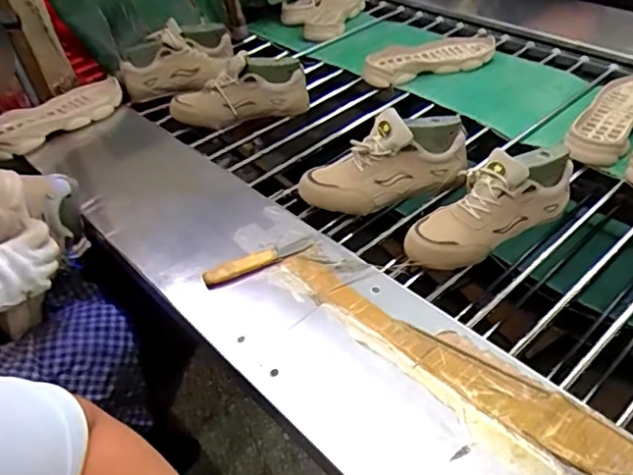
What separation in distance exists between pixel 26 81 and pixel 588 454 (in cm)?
117.3

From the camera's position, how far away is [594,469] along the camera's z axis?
1.771ft

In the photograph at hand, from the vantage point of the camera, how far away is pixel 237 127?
3.814 ft

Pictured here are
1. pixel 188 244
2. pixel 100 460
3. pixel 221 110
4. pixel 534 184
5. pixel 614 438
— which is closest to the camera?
pixel 100 460

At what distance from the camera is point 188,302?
0.784m

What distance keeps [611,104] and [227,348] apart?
864 millimetres

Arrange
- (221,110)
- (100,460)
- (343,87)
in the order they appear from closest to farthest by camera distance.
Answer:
(100,460) → (221,110) → (343,87)

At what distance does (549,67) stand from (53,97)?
42.04 inches

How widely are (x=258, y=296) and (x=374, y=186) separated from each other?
26.6 centimetres

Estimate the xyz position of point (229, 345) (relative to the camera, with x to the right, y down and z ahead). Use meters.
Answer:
(-0.112, 0.139, 0.721)

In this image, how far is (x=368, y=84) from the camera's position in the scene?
120.8cm

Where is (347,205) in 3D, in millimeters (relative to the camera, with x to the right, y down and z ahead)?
(53, -53, 918)

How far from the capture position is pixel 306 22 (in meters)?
1.441

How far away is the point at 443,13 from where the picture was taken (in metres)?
1.486

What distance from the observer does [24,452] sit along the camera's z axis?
0.310 meters

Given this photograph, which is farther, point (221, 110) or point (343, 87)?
point (343, 87)

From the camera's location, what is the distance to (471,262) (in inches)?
31.73

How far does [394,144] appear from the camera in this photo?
0.880 metres

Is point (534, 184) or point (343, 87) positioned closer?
point (534, 184)

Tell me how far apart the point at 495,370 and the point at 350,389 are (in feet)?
0.561

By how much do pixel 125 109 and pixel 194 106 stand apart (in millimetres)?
172

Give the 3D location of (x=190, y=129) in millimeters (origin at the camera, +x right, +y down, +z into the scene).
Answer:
(-259, -225, 1166)

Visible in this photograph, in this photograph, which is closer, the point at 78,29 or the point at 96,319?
the point at 96,319
